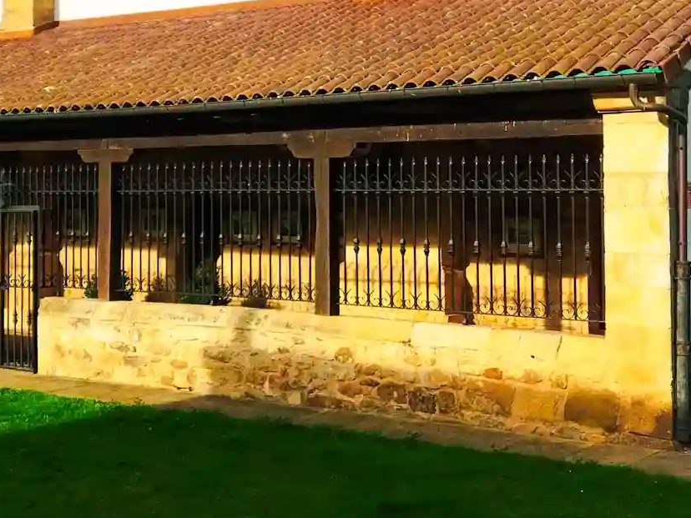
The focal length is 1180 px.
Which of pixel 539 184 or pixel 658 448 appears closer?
pixel 658 448

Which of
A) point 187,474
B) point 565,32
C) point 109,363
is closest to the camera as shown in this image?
point 187,474

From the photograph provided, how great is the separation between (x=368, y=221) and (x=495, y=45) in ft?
9.07

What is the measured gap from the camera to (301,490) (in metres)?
7.63

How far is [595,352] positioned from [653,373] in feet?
1.56

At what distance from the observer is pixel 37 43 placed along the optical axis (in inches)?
636

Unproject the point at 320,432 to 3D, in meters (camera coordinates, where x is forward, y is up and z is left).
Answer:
(9.26, -1.33, 0.20)

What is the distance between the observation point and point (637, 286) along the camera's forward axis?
885cm

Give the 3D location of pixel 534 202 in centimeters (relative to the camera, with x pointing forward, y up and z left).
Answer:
(1174, 57, -186)

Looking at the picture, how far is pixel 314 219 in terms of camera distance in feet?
38.9

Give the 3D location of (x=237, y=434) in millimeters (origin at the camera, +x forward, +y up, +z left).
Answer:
(9225, -1342, 841)

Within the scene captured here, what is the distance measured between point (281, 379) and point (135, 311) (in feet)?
6.44

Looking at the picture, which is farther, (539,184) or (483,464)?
(539,184)

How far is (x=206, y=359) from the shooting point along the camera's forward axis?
11178 millimetres

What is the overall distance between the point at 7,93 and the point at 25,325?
2.82 m

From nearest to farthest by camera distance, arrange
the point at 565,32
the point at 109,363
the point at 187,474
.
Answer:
the point at 187,474
the point at 565,32
the point at 109,363

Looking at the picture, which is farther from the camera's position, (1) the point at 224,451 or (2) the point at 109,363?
(2) the point at 109,363

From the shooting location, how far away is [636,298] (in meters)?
8.87

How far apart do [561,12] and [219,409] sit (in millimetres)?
4710

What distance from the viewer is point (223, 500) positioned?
294 inches

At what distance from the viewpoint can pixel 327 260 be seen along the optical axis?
1057cm

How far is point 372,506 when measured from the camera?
7208mm

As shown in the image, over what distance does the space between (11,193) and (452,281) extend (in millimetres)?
5729
